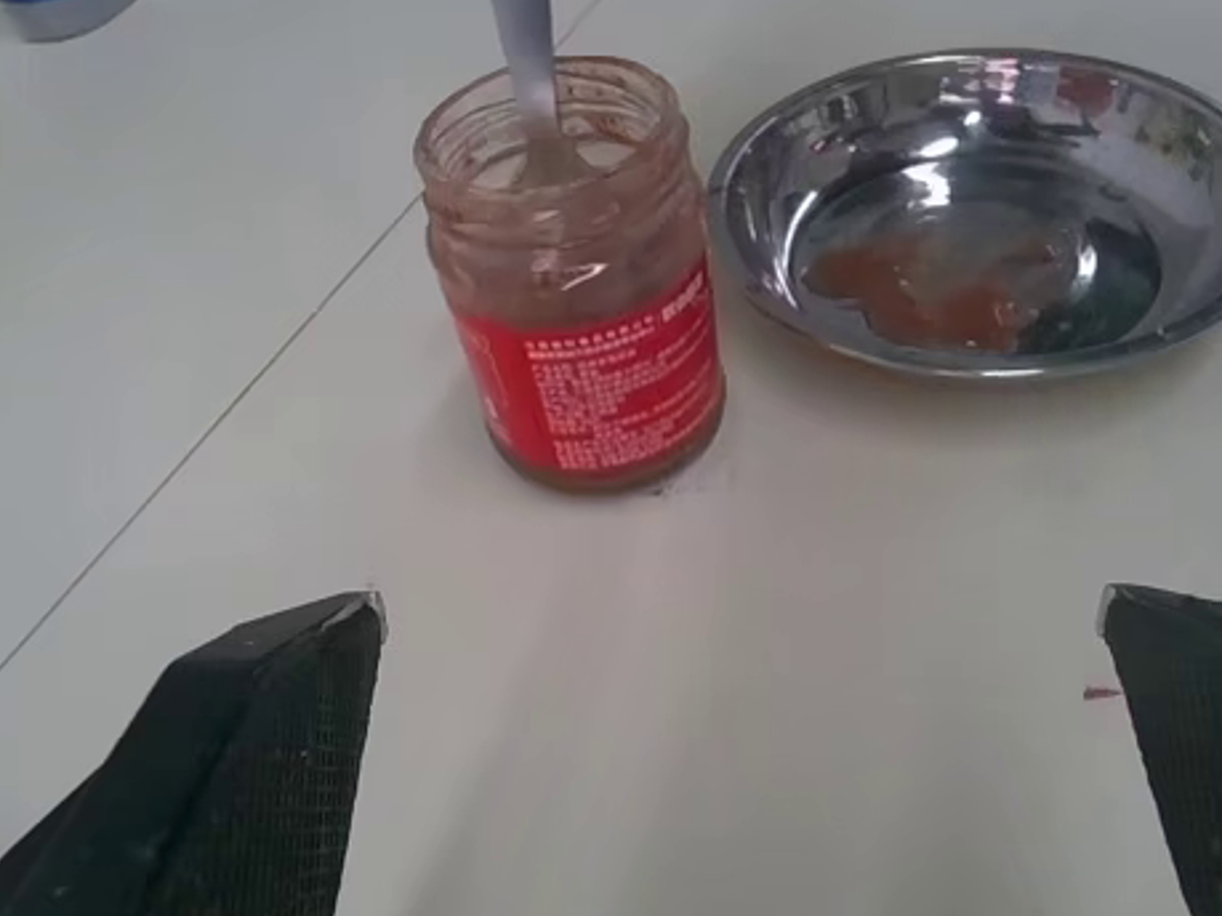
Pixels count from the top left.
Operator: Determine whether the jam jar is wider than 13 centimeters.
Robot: no
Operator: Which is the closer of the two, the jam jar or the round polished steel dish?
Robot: the jam jar
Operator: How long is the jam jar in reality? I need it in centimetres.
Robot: 7.9 centimeters
